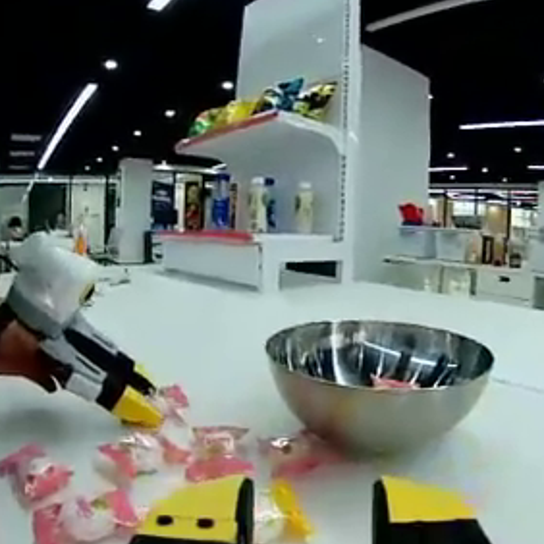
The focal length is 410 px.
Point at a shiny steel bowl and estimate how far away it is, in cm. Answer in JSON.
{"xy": [326, 365], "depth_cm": 39.9}
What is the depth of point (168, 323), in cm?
77.3
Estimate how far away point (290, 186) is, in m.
1.46
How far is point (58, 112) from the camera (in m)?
4.70
